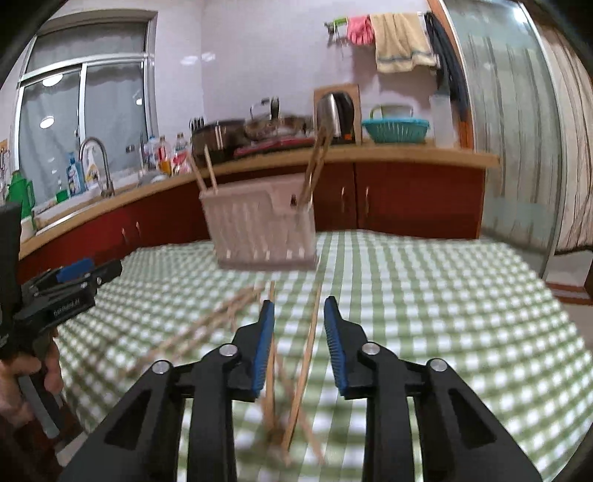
Q1. Give me the range from the camera to the point at column 230, row 389.
1: 6.5 cm
2: 14.3 cm
3: 21.3 cm
4: 9.6 cm
A1. 1

Q2. Out of the point at column 133, row 292 and the point at column 471, row 295, which one is the farther away?
1: the point at column 133, row 292
2: the point at column 471, row 295
A2. 1

Q3. The point at column 363, row 141 or the point at column 377, row 257: which one is farther away from the camera?
1: the point at column 363, row 141
2: the point at column 377, row 257
A3. 1

Q4. How far away does the point at column 240, row 384 sit from the point where this was shot?
1: 6.6 cm
2: 13.2 cm
3: 3.3 cm
4: 26.4 cm
A4. 1

Q5. How far into the scene is the point at column 152, row 335, counting from the camera?
1: 40.8 cm
2: 25.2 cm
3: 15.6 cm
A5. 2

